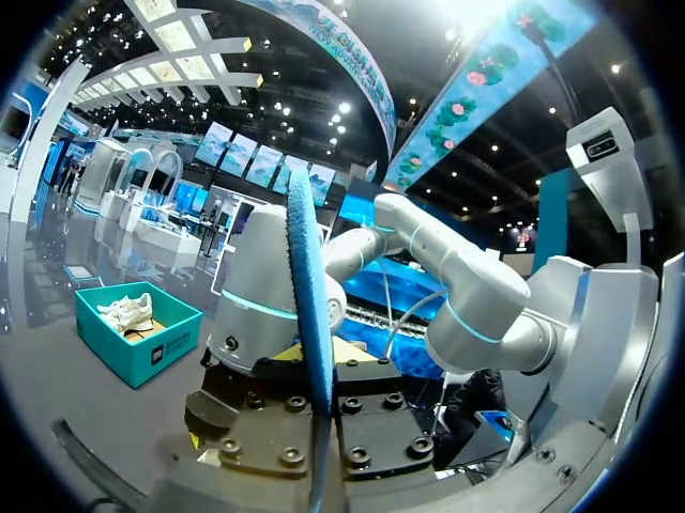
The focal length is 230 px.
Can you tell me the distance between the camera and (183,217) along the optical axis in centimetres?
452.2

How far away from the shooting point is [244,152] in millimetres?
6190

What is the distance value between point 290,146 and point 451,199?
17.874 ft

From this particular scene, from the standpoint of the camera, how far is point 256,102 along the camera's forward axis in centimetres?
484.2

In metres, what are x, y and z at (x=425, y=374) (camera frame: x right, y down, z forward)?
(1.039, 1.365, 2.196)

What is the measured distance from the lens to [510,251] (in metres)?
6.063

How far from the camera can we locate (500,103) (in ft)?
6.717

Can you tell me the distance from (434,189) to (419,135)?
3113 millimetres

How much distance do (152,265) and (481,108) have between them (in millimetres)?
6128

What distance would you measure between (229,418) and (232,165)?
733.6 centimetres

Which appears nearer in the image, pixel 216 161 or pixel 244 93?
pixel 244 93

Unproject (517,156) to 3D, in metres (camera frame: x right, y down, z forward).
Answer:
(4.185, -2.279, 3.543)

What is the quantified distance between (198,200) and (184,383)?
654.2 centimetres

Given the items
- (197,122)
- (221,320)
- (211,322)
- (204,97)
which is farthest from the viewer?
(197,122)

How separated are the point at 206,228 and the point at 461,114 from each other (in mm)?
6426

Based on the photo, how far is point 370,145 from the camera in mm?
5508

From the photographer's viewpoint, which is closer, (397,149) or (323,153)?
(397,149)

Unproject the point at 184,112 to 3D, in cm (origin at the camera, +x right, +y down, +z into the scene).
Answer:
(-489.7, -467.3, 505.0)

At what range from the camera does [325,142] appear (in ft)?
20.047

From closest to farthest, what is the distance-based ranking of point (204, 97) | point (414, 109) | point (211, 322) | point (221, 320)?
point (221, 320) → point (211, 322) → point (414, 109) → point (204, 97)

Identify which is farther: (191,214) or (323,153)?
(323,153)

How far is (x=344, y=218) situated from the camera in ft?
7.820

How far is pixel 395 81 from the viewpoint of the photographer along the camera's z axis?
3214mm
